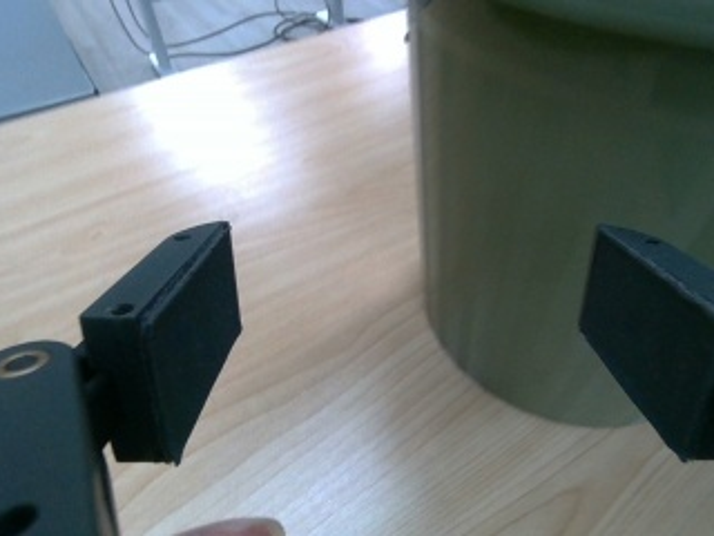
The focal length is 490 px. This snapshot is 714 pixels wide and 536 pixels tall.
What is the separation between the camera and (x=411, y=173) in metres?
0.37

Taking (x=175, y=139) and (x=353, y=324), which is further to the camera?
(x=175, y=139)

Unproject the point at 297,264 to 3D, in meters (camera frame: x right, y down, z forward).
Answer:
(-0.037, -0.002, 0.311)

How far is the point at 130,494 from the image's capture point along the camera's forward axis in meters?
0.22

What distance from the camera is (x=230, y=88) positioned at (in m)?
0.48

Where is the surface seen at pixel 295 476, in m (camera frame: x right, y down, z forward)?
(-0.028, 0.095, 0.222)

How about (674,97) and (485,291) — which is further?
(485,291)

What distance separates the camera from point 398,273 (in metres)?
0.30

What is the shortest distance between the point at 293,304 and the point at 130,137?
0.802 feet

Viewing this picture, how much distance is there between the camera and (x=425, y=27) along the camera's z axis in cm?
14.2

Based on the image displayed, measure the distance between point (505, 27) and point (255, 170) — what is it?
293mm

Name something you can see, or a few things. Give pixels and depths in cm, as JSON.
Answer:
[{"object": "bucket", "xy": [623, 202], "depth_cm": 12.3}]

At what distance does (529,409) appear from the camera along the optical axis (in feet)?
0.76

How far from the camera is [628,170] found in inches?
4.69

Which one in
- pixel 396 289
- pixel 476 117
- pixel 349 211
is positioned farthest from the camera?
pixel 349 211

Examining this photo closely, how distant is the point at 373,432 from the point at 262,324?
0.297ft

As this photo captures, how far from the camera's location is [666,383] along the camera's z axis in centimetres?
7.8

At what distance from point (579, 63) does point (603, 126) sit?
0.02 meters
